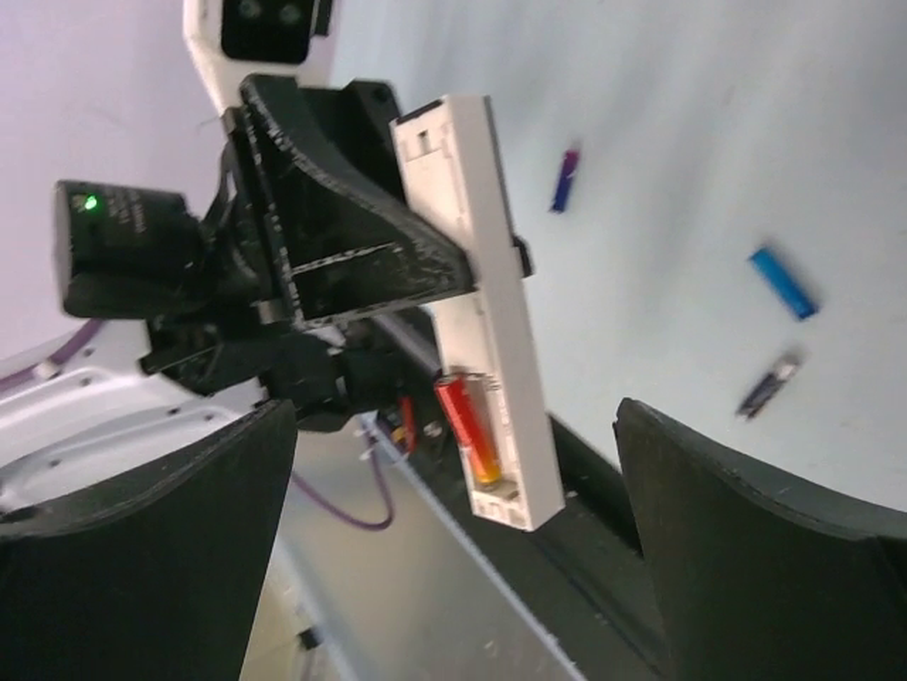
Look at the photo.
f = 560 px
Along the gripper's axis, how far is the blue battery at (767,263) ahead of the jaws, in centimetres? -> 13.3 centimetres.
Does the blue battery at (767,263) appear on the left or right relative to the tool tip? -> Right.
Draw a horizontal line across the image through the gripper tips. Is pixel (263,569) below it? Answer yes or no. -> Yes.
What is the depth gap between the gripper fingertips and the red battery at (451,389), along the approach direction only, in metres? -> 0.033 metres.
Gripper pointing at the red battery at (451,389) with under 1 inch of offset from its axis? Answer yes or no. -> No.
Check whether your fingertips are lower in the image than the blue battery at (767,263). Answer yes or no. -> Yes.
